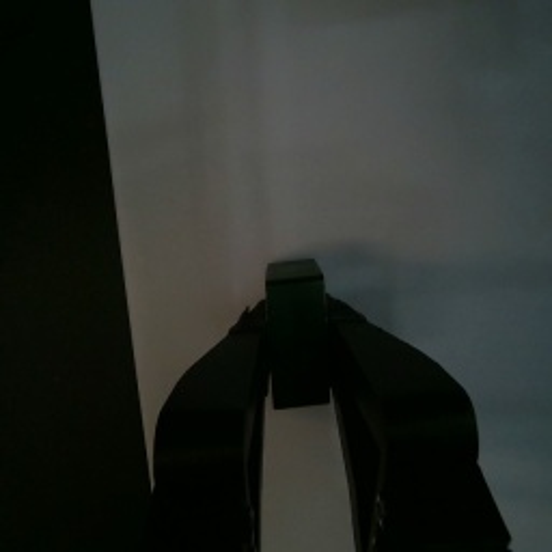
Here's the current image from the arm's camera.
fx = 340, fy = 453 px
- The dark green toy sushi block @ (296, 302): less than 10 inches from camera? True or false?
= True
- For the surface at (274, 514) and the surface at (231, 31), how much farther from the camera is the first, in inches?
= 1
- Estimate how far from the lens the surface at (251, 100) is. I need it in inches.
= 6
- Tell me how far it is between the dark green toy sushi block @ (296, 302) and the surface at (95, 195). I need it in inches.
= 4
